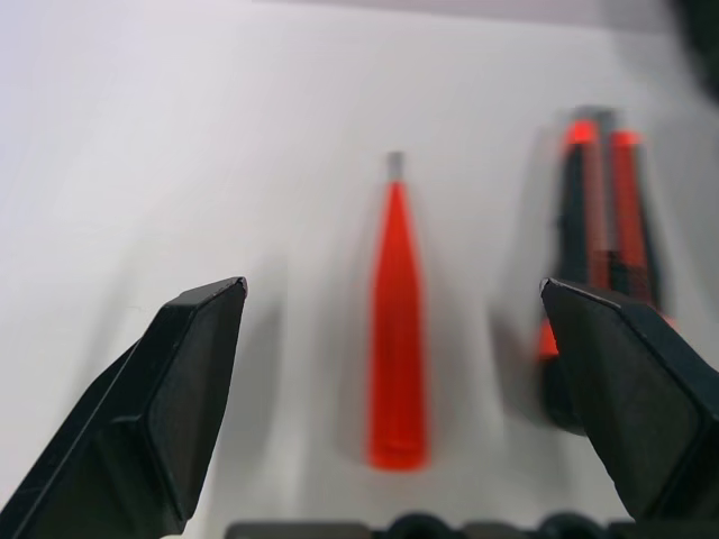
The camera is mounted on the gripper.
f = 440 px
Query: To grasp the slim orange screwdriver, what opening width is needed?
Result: 0.015 m
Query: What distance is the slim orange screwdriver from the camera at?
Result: 0.135 m
